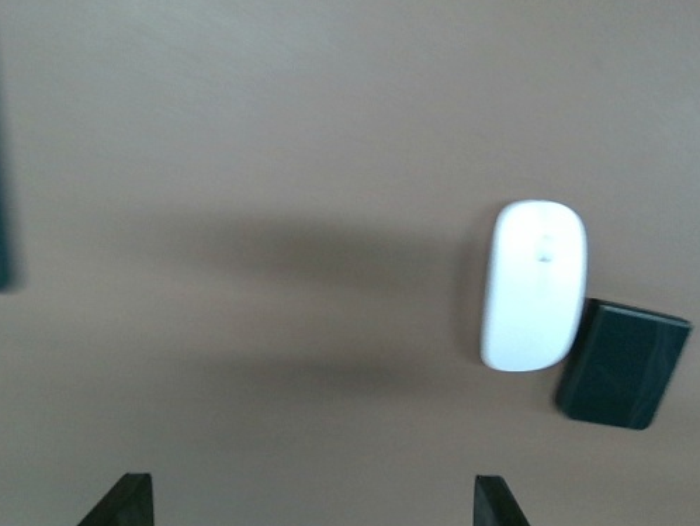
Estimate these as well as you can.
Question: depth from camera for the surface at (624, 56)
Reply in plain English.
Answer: 12.8 inches.

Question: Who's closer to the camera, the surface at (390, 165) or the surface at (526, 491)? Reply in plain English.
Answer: Pretty sure it's the surface at (390, 165).

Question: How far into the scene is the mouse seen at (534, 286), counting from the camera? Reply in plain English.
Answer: 13.3 inches or so.

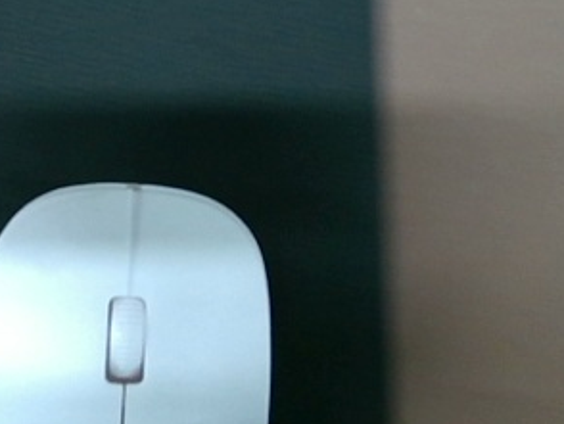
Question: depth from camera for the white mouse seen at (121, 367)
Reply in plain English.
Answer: 5.1 inches.

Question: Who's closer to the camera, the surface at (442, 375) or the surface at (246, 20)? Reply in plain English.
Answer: Pretty sure it's the surface at (246, 20).

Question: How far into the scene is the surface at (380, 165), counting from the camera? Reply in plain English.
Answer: 7.1 inches or so.

